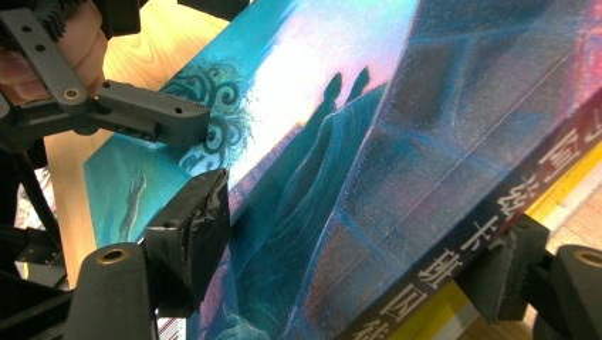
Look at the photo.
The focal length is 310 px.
**Question:** Camera distance of the surface at <293, 78>? I need it in inches. Digits only.
**Answer:** 5

**Question:** the surface at <399, 179> vs the surface at <321, 80>, which is further away
**Answer:** surface at <321, 80>

**Question:** Has the book at <341, 177> got more than 2.5 in of space between it and the camera?
**Answer:** yes

**Question:** Give me the depth of the surface at <365, 298>. I need it in inches. Digits only.
**Answer:** 3

**Question:** Is the surface at <102, 230> or is the surface at <226, 190> the farther one from the camera?
**Answer:** surface at <102, 230>

**Question:** dist the surface at <293, 78> to the surface at <365, 298>? I need it in inches. Digits only.
**Answer:** 4

**Question:** Distance from the surface at <321, 80> to the surface at <102, 230>? I need it in inches. Digits only.
**Answer:** 5

